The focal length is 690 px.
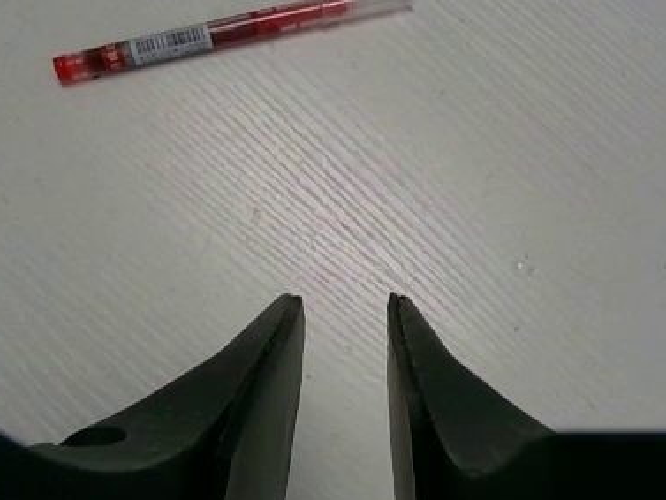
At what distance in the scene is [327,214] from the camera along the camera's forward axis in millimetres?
264

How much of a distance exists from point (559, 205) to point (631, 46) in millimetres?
79

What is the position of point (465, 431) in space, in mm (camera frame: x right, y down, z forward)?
(15, 21, 78)

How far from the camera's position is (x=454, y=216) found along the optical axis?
26.8cm

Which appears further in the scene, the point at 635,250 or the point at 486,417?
the point at 635,250

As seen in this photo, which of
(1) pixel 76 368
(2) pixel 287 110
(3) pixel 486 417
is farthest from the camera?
(2) pixel 287 110

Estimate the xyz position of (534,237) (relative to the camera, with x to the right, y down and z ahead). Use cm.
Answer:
(8.0, -0.5, 26.9)

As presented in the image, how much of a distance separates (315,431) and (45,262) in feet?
0.376

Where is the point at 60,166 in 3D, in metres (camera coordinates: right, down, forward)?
(-0.100, -0.031, 0.259)

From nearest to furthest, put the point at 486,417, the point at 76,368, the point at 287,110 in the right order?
1. the point at 486,417
2. the point at 76,368
3. the point at 287,110

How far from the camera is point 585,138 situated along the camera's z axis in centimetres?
27.8

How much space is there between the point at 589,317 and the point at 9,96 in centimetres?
23.6

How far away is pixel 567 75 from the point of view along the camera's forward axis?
11.07 inches

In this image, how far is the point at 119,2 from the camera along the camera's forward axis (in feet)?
0.889

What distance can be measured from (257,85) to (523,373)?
15.1 cm

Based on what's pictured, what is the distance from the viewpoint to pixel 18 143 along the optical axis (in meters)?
0.259

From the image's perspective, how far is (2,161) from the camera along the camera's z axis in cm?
25.8

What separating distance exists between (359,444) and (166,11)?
18.1 cm

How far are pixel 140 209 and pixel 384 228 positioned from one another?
0.091m

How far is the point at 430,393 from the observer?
0.093 meters

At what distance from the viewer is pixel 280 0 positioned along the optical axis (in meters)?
0.276

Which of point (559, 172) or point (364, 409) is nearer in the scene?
point (364, 409)

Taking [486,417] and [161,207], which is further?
[161,207]
